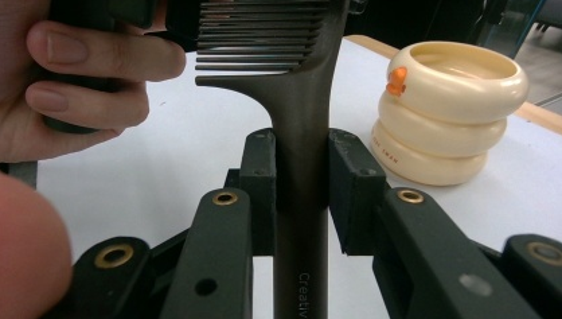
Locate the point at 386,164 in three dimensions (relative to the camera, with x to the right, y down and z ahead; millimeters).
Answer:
(96, 5, 266)

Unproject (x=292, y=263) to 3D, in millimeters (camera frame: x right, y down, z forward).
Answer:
(4, 36, 103)

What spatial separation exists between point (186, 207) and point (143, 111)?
10.4cm

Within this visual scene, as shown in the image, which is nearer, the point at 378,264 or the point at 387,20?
the point at 378,264

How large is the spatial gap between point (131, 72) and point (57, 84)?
0.03 m

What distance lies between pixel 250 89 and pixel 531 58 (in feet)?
10.94

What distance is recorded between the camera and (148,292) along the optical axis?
6.0cm

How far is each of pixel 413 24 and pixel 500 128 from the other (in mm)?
1228

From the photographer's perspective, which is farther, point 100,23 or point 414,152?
point 414,152

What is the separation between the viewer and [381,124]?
0.27 m

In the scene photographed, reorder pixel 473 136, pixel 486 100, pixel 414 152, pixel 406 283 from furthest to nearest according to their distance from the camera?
pixel 414 152 > pixel 473 136 > pixel 486 100 > pixel 406 283

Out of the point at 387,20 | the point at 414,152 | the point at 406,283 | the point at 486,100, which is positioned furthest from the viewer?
the point at 387,20

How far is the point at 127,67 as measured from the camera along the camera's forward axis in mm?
133

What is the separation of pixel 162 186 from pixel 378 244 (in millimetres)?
220

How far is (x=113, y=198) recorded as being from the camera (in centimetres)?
24.2

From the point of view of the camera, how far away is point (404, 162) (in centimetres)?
25.2

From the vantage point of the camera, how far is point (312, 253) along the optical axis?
103 millimetres

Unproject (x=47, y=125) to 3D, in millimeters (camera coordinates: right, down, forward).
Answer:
(-115, -17, 143)

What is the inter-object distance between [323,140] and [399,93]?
155 millimetres

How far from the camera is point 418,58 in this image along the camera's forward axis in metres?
0.26

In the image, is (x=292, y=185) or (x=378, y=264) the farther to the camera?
(x=292, y=185)

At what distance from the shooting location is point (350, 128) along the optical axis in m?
0.33

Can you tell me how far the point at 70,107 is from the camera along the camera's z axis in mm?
130
